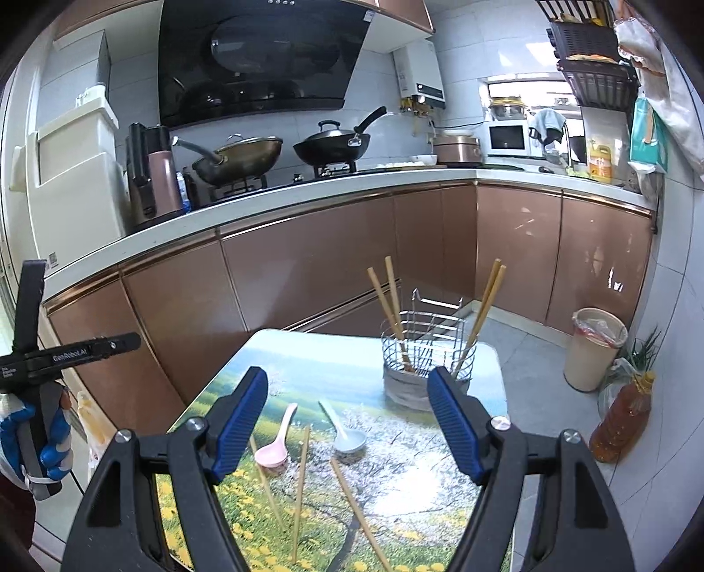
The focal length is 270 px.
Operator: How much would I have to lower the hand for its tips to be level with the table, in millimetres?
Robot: 276 millimeters
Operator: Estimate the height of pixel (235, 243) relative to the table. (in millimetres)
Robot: 245 millimeters
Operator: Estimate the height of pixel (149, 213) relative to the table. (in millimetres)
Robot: 383 millimeters
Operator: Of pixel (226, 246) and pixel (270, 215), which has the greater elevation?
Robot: Pixel (270, 215)
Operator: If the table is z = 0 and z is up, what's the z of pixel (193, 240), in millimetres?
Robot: 285 millimeters
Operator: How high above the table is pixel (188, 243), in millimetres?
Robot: 283 millimeters
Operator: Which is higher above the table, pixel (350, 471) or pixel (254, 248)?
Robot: Pixel (254, 248)
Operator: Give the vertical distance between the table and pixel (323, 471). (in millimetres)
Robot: 0 millimeters
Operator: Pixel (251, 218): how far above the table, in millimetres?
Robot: 292 millimeters
